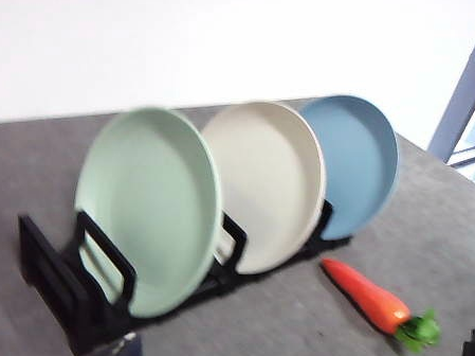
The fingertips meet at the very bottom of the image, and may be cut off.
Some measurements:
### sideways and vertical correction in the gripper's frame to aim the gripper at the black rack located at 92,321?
left by 20.0 centimeters, down by 14.8 centimeters

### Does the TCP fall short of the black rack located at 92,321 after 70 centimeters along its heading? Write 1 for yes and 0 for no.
0

